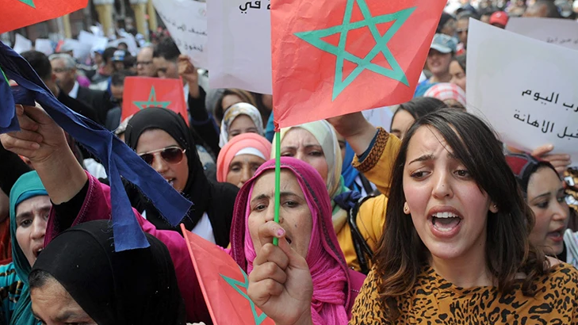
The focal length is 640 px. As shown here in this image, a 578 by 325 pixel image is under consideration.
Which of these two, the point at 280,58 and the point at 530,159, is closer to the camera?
the point at 280,58

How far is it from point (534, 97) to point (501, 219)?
1046 mm

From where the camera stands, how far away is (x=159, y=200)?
1.84 metres

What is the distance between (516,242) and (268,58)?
142cm

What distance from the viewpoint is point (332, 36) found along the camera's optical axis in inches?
63.7

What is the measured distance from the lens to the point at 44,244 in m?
2.46

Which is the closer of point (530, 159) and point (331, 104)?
point (331, 104)

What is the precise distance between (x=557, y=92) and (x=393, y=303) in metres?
1.37

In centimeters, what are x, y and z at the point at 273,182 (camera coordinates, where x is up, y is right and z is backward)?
(-8, -6, -244)

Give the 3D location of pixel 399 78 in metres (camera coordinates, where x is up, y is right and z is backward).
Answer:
(0.22, 0.28, -1.64)

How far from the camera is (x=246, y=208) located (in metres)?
2.59

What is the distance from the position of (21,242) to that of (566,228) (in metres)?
2.37

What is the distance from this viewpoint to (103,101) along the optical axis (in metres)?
7.11

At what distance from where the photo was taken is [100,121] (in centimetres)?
652

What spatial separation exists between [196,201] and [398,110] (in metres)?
1.22

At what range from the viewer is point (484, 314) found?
175 cm

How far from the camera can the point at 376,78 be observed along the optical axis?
164cm

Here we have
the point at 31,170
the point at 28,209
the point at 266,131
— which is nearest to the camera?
the point at 28,209

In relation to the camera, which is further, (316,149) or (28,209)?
(316,149)

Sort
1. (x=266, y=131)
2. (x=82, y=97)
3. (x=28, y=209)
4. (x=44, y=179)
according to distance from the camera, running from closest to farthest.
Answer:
(x=44, y=179), (x=28, y=209), (x=266, y=131), (x=82, y=97)

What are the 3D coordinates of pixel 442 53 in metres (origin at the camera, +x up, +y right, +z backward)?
(1.07, 1.51, -6.18)

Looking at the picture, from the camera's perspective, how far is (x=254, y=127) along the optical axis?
4.16 m

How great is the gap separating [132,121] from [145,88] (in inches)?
62.4
